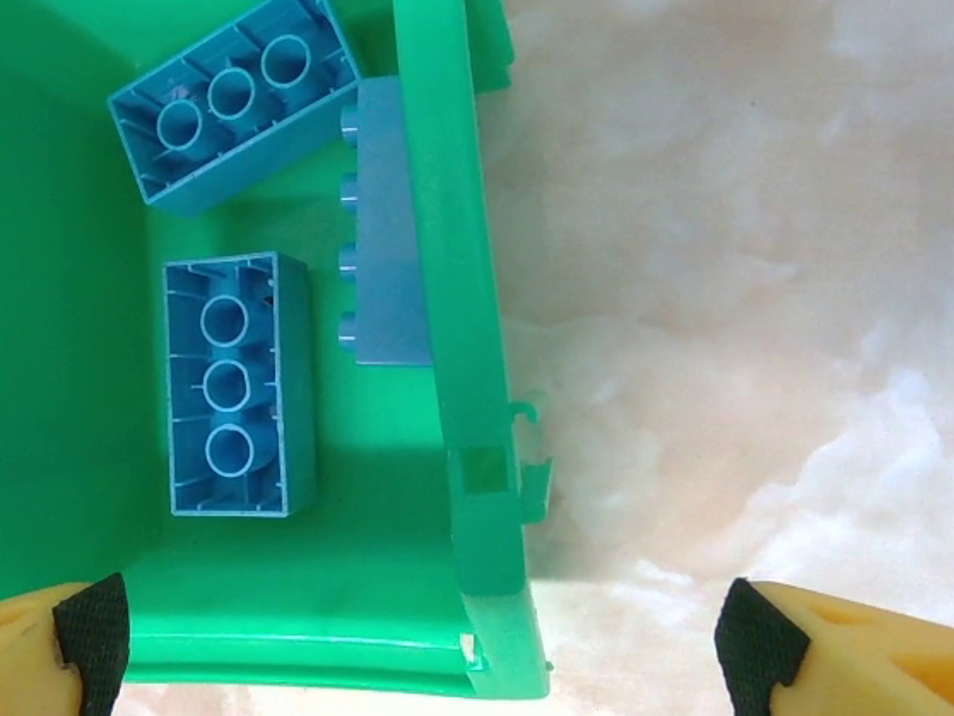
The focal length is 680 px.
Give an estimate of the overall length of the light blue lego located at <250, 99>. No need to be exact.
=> 63 millimetres.
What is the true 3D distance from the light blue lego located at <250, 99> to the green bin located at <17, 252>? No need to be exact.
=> 64 millimetres.
